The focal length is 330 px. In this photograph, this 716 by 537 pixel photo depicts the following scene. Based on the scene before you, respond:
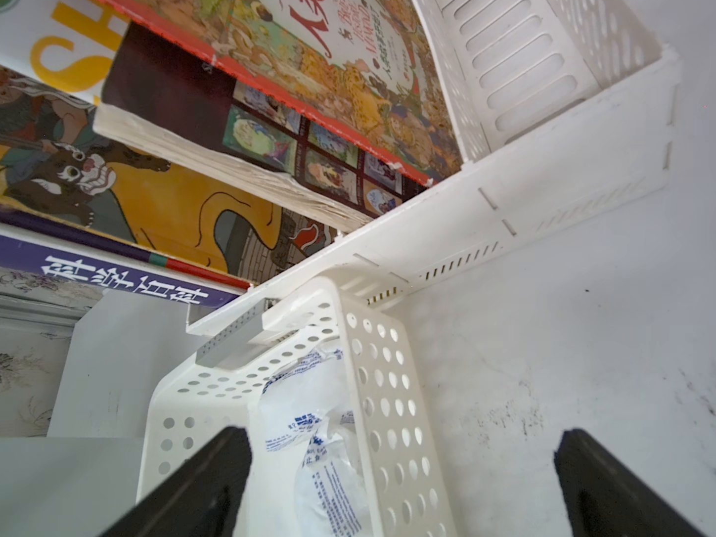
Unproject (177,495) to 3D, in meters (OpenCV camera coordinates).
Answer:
(-0.038, 0.045, 0.078)

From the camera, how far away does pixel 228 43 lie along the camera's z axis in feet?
0.47

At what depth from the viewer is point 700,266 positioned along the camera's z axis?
0.15 metres

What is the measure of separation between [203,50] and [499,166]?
5.09 inches

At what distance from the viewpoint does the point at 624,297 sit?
0.535ft

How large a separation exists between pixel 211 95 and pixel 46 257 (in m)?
0.12

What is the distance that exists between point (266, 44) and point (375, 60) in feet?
0.26

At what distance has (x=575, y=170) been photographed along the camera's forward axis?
147mm

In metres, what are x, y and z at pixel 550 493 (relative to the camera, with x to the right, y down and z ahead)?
(0.099, 0.108, 0.164)

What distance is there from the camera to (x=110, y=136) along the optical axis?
0.437 ft

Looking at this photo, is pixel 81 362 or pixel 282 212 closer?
pixel 282 212

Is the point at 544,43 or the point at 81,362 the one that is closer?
the point at 544,43

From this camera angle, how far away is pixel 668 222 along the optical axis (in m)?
0.16

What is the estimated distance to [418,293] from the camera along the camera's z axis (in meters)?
0.25

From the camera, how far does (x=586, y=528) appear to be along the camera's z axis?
0.08 meters

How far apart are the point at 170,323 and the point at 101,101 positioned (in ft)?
1.45

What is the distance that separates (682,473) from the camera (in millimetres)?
134

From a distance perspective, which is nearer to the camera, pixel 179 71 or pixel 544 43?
pixel 179 71

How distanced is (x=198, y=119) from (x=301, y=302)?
0.348 feet

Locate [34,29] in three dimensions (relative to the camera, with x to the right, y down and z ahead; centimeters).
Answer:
(-11.0, -7.7, 12.5)

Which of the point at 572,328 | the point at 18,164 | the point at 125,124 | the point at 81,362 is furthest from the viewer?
the point at 81,362

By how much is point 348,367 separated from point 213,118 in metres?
0.12

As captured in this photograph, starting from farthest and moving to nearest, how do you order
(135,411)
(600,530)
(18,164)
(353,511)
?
(135,411)
(353,511)
(18,164)
(600,530)
